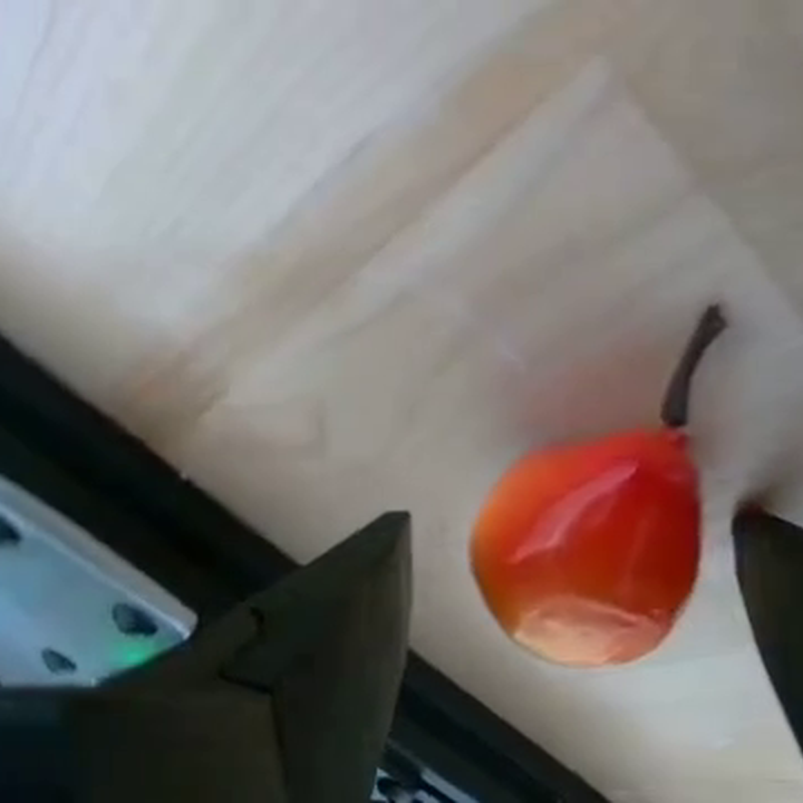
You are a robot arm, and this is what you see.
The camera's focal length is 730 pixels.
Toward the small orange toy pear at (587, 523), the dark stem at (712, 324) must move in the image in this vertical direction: down.
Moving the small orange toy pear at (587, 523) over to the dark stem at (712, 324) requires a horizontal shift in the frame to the right.
